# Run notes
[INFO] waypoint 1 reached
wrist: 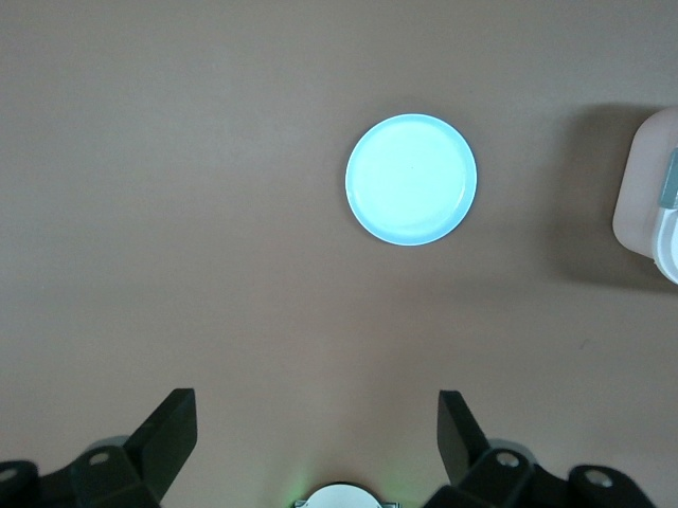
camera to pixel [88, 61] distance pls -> about 593 mm
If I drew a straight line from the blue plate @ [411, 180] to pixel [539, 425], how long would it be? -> about 455 mm
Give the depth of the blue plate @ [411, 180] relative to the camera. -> about 594 mm
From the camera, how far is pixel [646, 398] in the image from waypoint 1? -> about 647 mm
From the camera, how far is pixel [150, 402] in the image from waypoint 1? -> about 707 mm
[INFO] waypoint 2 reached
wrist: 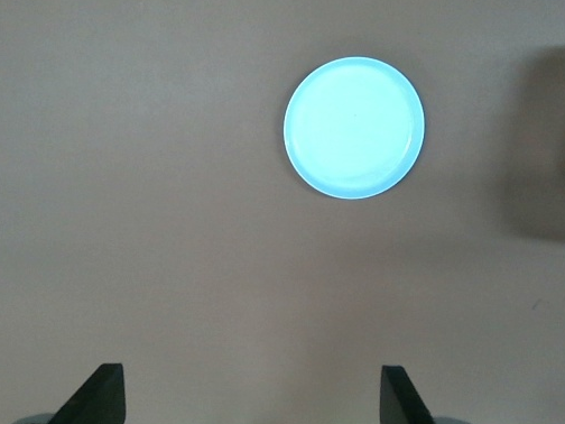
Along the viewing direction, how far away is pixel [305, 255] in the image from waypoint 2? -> about 637 mm
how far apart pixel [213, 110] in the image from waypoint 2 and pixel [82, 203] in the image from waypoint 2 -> about 242 mm
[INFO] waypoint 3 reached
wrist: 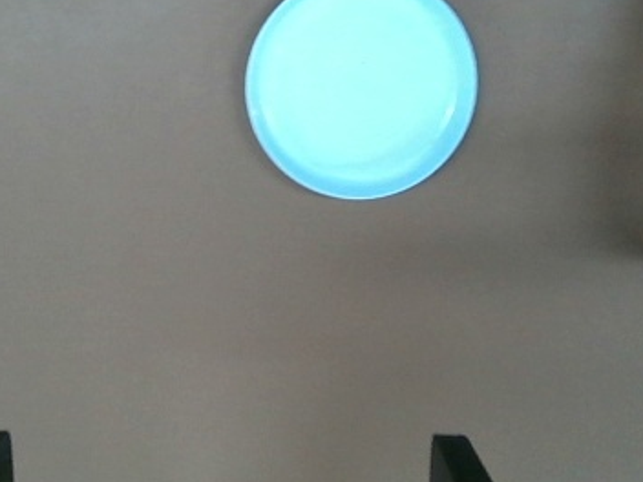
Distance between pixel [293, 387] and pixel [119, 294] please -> about 180 mm
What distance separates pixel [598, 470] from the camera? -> about 690 mm
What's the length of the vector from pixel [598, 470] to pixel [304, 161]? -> about 402 mm
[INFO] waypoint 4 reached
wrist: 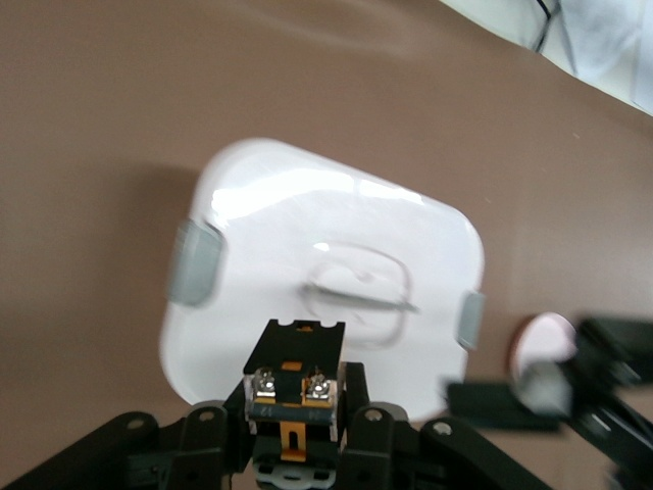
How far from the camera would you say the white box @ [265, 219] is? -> about 334 mm
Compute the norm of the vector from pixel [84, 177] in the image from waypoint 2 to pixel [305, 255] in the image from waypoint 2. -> about 342 mm
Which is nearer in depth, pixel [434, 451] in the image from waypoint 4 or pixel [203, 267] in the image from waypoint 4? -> pixel [434, 451] in the image from waypoint 4
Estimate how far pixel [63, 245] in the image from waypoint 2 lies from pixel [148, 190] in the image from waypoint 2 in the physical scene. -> about 164 mm
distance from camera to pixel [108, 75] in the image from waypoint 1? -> about 595 mm
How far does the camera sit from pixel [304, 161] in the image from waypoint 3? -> about 595 mm
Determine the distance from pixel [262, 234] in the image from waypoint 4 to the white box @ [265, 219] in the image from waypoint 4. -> about 12 mm
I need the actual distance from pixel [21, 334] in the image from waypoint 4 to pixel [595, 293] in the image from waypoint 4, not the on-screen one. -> about 989 mm
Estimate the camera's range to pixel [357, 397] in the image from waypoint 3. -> about 663 mm
